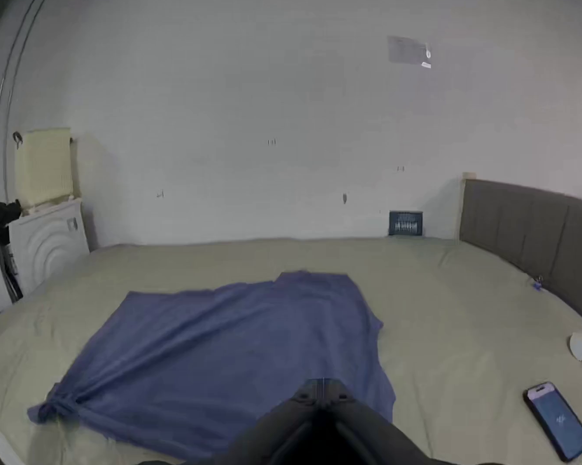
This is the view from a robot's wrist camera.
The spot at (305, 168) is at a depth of 1159 millimeters.
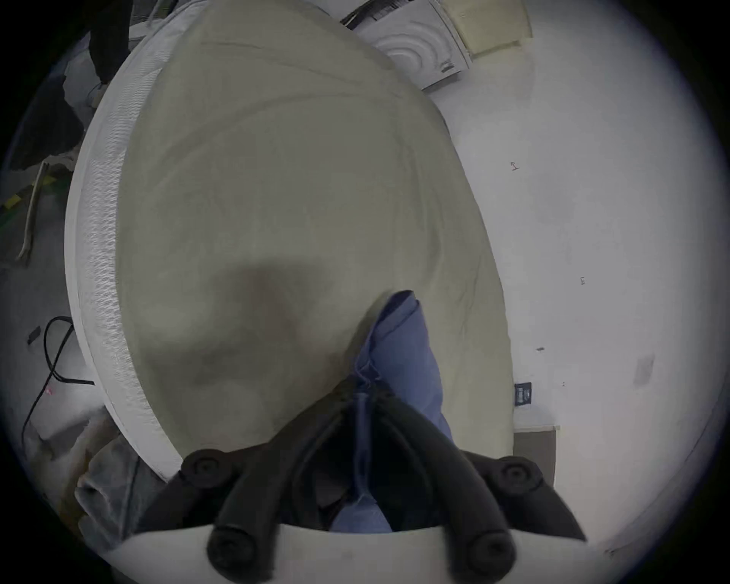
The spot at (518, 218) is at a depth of 859 millimeters.
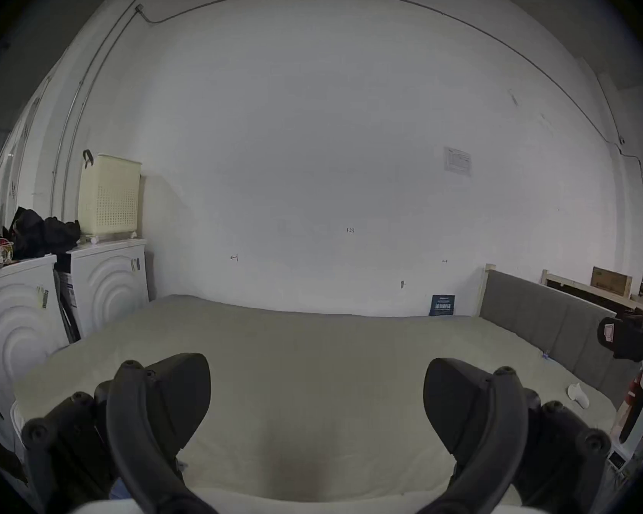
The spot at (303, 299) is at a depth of 1211 millimeters.
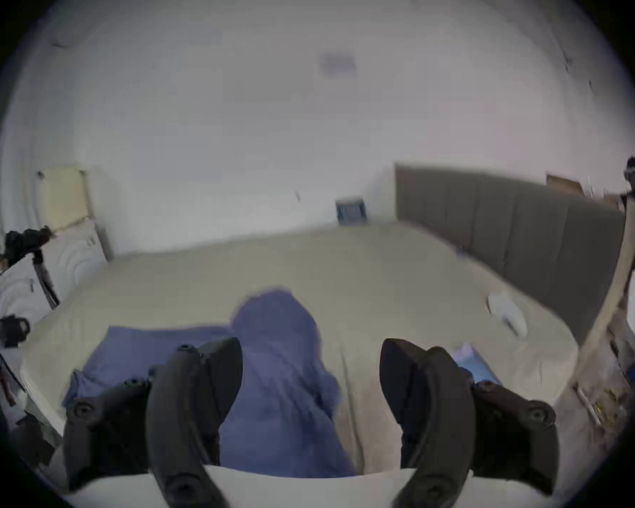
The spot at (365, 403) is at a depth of 262 millimeters.
